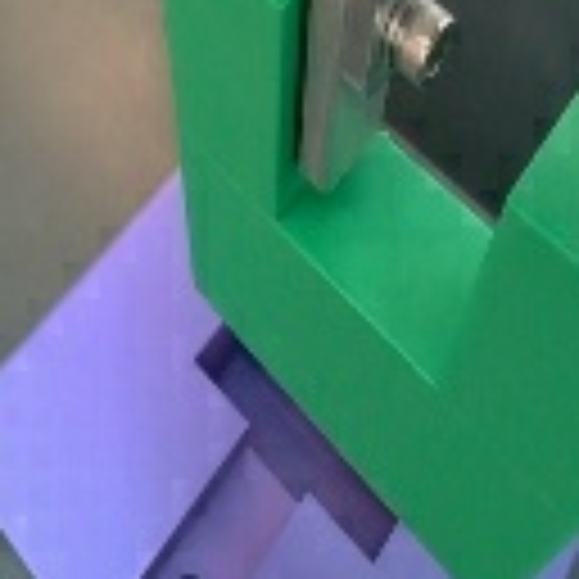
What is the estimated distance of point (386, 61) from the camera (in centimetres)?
12.2

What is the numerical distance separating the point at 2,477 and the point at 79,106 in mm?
209

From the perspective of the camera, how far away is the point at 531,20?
375 mm

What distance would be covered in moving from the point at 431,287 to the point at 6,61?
0.39 m

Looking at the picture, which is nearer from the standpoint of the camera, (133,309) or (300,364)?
(300,364)

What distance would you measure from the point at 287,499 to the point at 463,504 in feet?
0.60

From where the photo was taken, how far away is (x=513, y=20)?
0.38 metres

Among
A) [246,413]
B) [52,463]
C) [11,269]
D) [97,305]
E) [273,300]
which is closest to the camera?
[273,300]

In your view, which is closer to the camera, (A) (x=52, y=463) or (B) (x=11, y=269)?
(A) (x=52, y=463)

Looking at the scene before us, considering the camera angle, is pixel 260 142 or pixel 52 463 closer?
pixel 260 142

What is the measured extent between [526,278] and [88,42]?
0.42 meters

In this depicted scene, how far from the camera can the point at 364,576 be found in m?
0.30

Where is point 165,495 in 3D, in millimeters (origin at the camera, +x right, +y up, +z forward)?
(-54, -66, 306)

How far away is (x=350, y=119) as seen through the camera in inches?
5.21

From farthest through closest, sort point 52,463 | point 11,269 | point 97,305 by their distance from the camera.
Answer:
point 11,269 > point 97,305 > point 52,463

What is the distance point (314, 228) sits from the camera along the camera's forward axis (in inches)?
6.01

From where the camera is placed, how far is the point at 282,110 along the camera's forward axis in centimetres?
12.9

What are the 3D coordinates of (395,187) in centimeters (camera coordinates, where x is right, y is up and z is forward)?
(2.3, 1.7, 15.8)

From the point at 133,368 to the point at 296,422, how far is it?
0.09m

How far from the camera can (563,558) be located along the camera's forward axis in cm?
31.3

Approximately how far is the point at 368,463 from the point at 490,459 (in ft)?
0.16

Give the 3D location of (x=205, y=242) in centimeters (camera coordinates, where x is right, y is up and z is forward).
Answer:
(-2.2, 0.9, 18.1)

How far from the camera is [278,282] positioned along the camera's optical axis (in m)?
0.17
